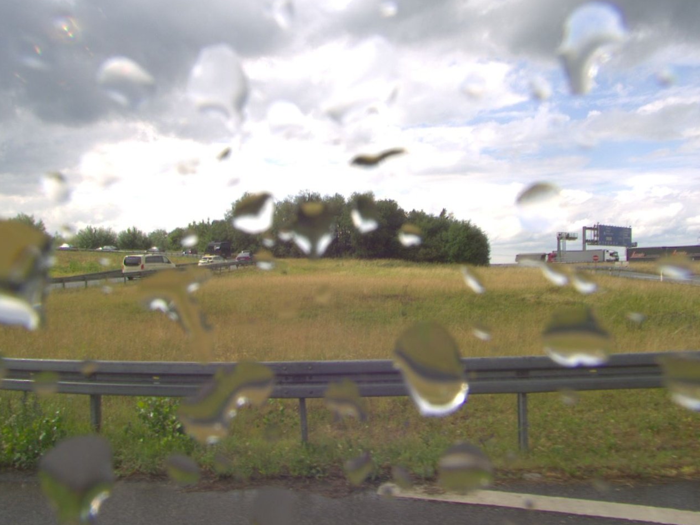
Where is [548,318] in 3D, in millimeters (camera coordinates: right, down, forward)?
(8267, 2259, 23268)

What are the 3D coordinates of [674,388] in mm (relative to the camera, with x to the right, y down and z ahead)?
(2894, 1089, 5032)

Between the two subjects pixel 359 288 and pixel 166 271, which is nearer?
pixel 359 288

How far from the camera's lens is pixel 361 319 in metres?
23.3

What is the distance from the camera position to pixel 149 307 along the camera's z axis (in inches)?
936

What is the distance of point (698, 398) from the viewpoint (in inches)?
278

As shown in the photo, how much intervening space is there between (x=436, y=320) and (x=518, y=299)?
714 centimetres

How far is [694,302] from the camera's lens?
2438cm

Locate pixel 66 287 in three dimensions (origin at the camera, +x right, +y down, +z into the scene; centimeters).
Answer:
(-1572, 133, 2931)

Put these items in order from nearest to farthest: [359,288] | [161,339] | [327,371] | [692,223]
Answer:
[692,223] < [327,371] < [161,339] < [359,288]

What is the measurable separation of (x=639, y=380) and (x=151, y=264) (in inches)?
1586

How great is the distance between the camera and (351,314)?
2453cm

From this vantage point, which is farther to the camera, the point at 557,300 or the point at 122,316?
the point at 557,300

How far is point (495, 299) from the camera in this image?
27.8 metres

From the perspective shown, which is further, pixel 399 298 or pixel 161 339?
pixel 399 298

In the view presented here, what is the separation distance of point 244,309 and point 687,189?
2077 cm

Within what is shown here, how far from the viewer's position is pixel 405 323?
845 inches

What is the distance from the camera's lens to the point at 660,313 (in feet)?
72.9

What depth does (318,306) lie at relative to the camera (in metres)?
26.7

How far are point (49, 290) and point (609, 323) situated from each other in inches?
1047

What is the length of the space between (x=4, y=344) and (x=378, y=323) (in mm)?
13470

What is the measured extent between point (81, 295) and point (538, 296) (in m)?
23.0

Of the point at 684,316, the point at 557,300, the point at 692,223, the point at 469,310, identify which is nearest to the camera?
the point at 692,223
